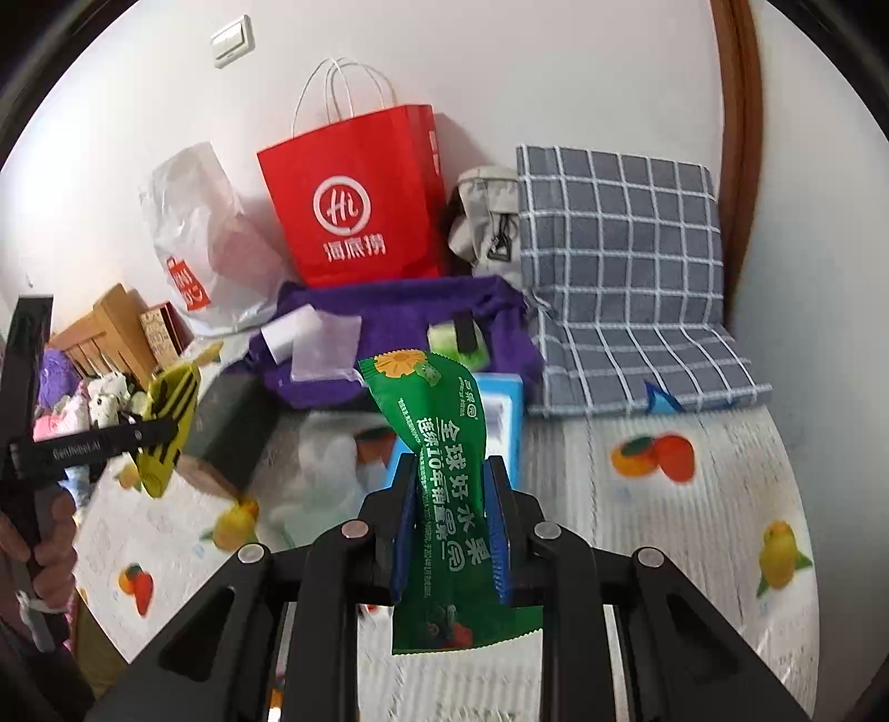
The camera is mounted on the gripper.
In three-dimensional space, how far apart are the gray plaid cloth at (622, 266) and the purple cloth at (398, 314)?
29.3 cm

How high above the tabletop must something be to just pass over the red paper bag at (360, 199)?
25.7 cm

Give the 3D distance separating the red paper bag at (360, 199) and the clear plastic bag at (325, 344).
19.5 cm

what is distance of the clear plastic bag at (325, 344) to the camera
40.2 cm

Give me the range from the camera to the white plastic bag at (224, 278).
40.8 cm

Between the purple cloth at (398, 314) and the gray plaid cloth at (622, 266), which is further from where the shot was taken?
The purple cloth

